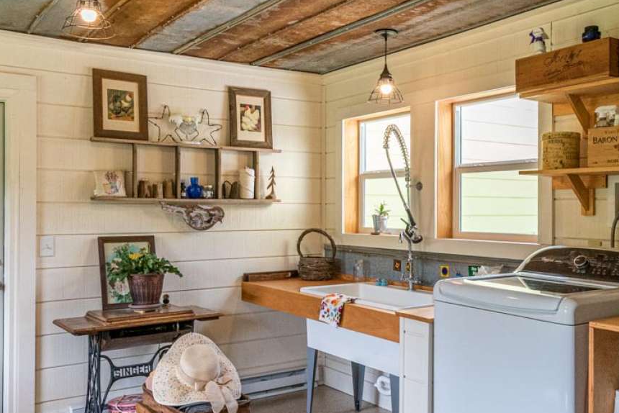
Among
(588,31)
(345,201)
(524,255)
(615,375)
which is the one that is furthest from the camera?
(345,201)

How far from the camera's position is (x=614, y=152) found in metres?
2.61

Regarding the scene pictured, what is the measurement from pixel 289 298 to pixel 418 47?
1678 mm

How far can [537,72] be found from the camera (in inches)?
115

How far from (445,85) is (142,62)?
6.09 feet

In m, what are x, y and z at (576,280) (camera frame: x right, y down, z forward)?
(1.08, 0.29, 2.73)

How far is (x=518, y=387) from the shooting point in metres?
2.37

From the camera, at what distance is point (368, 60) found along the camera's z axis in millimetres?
4391

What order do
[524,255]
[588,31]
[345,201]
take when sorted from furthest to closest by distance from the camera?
[345,201], [524,255], [588,31]

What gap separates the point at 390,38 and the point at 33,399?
2.87 meters

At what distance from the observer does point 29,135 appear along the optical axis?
151 inches

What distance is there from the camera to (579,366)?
2.21m

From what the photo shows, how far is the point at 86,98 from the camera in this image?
4.03m

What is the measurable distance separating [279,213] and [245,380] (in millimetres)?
1147

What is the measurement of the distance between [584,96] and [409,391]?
149cm

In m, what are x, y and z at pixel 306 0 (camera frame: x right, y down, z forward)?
(-0.01, -0.97, 3.14)

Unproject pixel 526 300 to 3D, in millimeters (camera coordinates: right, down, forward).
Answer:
(752, 321, 2352)

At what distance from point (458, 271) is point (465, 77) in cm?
107

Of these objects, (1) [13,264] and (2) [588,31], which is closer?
(2) [588,31]

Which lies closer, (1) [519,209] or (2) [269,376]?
(1) [519,209]

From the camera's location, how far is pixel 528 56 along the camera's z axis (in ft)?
10.4

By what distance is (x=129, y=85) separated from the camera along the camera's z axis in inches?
162

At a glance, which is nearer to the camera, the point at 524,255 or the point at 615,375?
the point at 615,375
